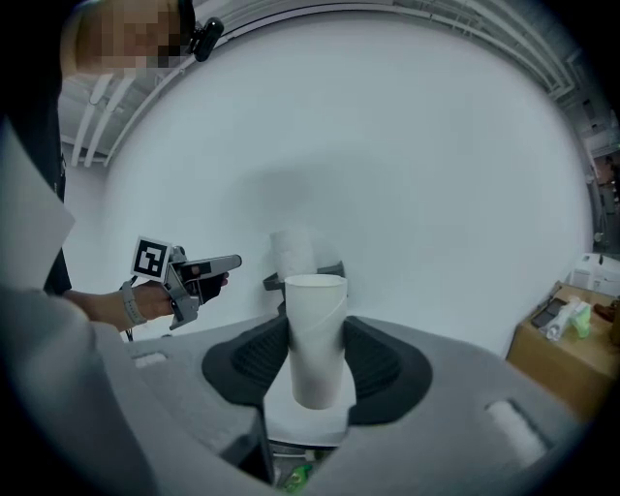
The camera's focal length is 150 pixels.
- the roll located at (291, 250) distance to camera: 29 cm.
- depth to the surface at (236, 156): 38 cm.
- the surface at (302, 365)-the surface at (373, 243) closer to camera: The surface at (302, 365).
